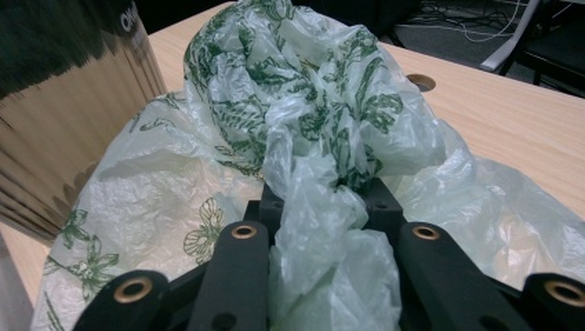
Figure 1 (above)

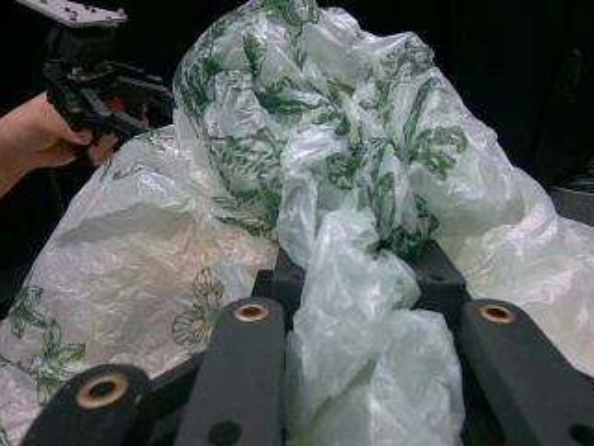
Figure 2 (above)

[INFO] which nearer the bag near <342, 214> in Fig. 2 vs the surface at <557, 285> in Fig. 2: The bag near <342, 214> in Fig. 2
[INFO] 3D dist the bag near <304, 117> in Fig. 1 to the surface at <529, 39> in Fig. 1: 118.0 centimeters
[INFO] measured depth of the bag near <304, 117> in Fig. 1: 10.2 centimeters
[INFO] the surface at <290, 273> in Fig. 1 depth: 6.9 centimeters
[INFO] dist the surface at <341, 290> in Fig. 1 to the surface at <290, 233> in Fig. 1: 1.8 centimeters
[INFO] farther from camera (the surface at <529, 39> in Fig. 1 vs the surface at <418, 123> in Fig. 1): The surface at <529, 39> in Fig. 1
